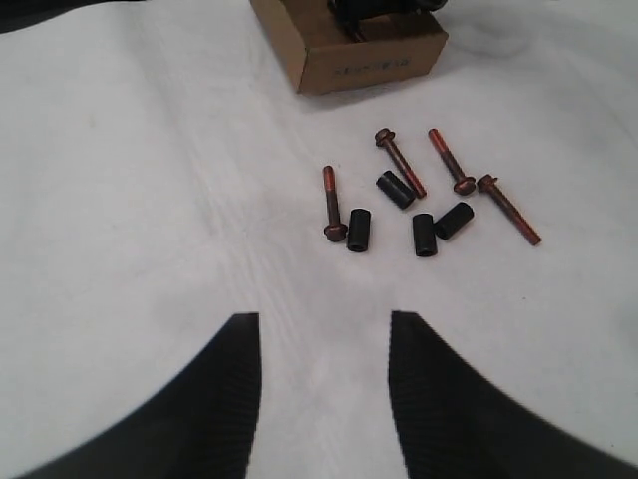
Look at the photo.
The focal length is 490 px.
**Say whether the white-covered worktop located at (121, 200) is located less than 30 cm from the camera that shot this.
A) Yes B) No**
B

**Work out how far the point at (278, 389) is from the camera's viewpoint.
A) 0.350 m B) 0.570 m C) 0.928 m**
A

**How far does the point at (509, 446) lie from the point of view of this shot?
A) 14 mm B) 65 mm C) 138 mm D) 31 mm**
B

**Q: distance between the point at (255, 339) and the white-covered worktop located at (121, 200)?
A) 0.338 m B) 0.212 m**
A

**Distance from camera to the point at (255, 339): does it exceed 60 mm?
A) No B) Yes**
B

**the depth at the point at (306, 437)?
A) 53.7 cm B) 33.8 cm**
B

